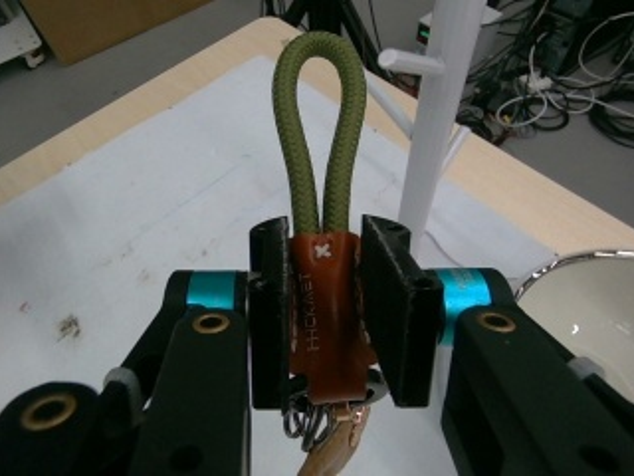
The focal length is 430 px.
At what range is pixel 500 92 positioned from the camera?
137.7 cm

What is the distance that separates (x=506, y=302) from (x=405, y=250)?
0.021m

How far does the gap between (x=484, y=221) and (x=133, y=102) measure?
424 millimetres

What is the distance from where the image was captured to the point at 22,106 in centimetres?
146.4

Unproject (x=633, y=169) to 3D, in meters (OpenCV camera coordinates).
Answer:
(0.841, -0.183, 1.218)

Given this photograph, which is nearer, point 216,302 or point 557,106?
point 216,302

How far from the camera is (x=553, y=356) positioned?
0.064 metres

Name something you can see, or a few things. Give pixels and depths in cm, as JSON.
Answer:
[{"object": "keychain", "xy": [325, 288], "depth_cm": 10.5}]

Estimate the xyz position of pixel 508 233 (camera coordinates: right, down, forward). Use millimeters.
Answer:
(157, -4, 370)

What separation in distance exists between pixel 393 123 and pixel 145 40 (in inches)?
61.05

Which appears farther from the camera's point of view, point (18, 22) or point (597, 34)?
point (18, 22)

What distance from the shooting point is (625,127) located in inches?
50.42

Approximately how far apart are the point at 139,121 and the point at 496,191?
1.304 ft

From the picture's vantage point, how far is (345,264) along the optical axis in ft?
0.354

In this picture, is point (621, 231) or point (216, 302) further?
point (621, 231)

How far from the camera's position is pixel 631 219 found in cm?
113.8

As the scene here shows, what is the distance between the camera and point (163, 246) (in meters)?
0.378

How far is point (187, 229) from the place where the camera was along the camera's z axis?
1.270 ft
